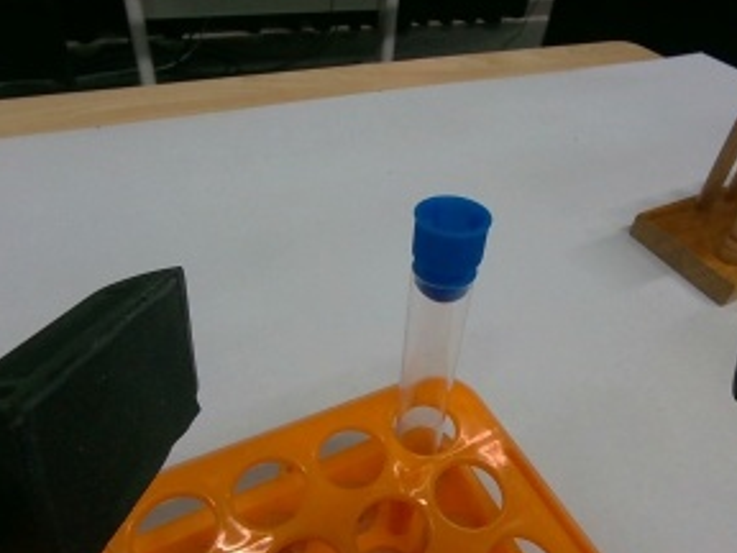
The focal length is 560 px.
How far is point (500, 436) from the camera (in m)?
0.16
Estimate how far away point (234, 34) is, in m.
2.09
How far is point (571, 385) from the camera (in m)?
0.24
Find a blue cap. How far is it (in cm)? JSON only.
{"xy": [451, 216], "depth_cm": 12.0}
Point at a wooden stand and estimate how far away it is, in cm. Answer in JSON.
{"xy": [712, 231], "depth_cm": 31.4}
